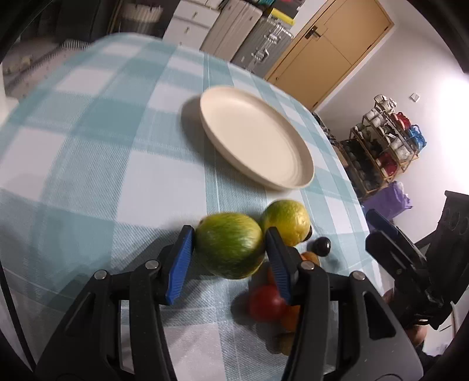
Operator: What is the true 3D distance from the red fruit seen at <267, 306> to the cream plate seen at <249, 134>? Don't use digits.
Robot: nine inches
Operator: the larger fruit seen at <228, 240>, width
Don't use digits.
Robot: two inches
Operator: distance from camera to the cream plate seen at <249, 134>? Don't use digits.
Robot: ten inches
Operator: In three-dimensional space, how far apart are the larger fruit seen at <228, 240> and the yellow-green fruit seen at <289, 216>? Don't use digits.
Robot: three inches
Operator: Which of the yellow-green fruit seen at <289, 216> and the larger fruit seen at <228, 240> is at the front, depth-wise?
Robot: the larger fruit
